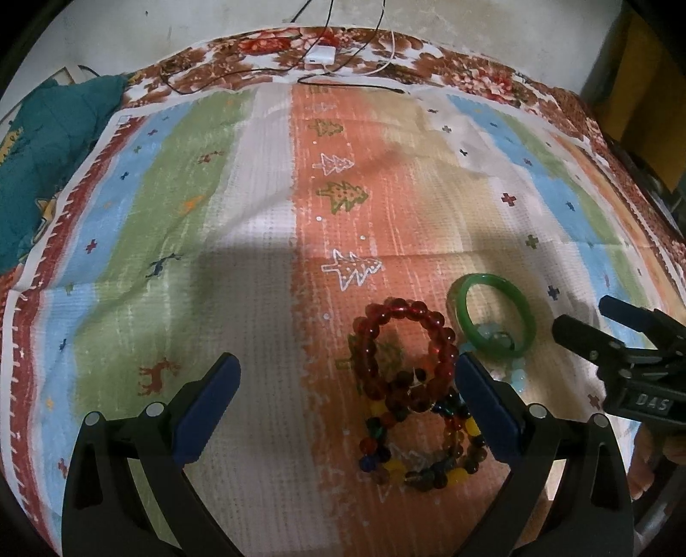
distance from camera to point [388, 162]? In centimetres, please. Roughly is fine. Reply in plain English.
Roughly 25 cm from the viewpoint.
How far away from the viewer does point [177, 194] sit? In centimetres, please. Roughly is fine. Reply in plain English.
Close to 21 cm.
Which of point [188, 88] and point [176, 280] is at the greater distance from the camera? Reply in plain English.
Point [188, 88] is the more distant one.
